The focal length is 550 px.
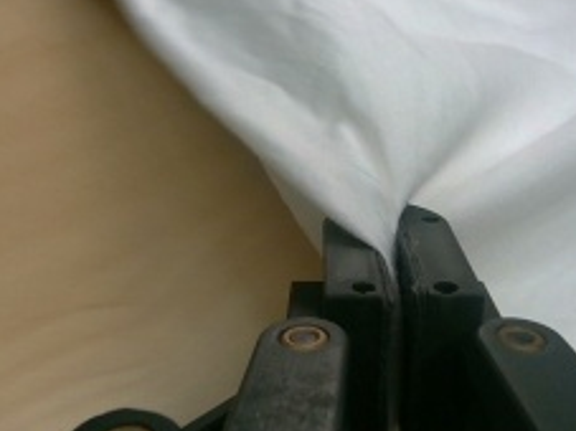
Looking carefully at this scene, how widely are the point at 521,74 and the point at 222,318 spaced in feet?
0.467

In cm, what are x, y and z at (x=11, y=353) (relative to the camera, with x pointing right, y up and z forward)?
(-9.2, -4.7, 19.0)

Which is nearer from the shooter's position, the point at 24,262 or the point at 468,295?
the point at 468,295

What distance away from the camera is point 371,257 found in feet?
0.309

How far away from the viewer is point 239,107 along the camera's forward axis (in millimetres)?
154

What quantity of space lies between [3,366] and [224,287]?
0.076m

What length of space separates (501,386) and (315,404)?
0.073 feet

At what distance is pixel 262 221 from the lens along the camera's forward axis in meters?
0.214

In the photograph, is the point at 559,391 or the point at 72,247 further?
the point at 72,247

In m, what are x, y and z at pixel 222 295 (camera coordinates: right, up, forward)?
(-0.023, -0.028, 0.197)

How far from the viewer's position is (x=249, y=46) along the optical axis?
0.171 m

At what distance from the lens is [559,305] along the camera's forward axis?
6.83 inches

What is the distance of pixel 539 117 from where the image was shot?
19.7 cm

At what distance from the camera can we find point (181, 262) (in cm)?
20.7

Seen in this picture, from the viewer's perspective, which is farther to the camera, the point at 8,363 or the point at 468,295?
the point at 8,363

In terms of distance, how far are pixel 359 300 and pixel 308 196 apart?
0.159 ft

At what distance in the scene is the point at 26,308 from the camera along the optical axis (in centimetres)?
20.1
